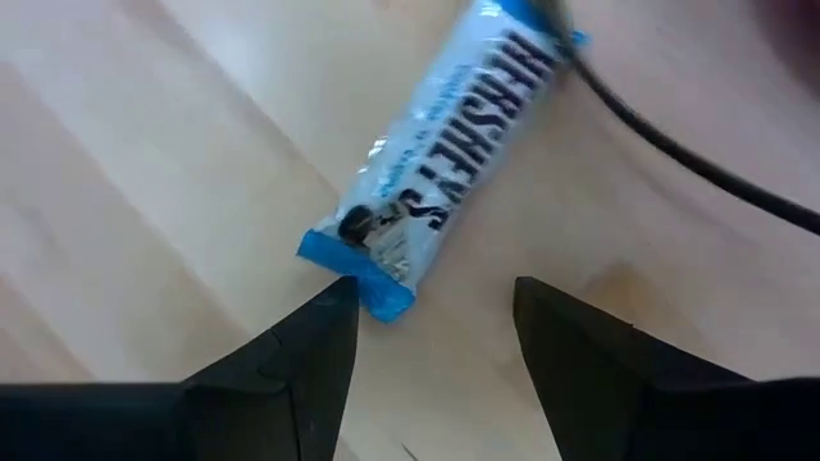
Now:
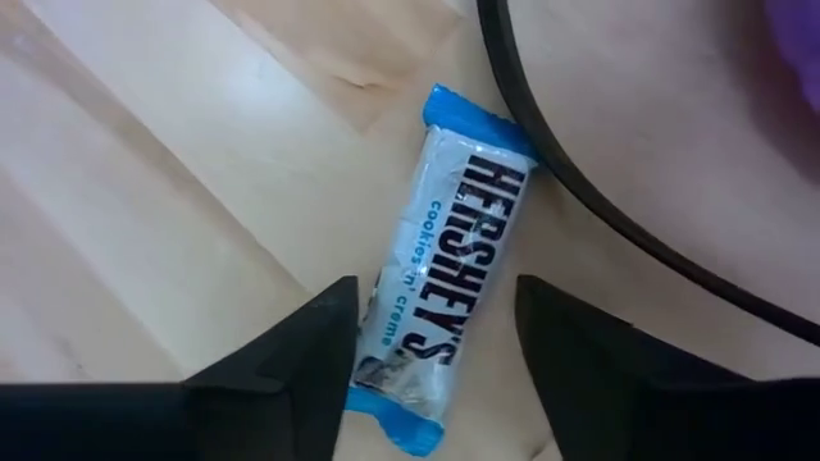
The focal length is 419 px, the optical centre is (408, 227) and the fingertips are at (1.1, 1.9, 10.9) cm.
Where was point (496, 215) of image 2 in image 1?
[520, 94]
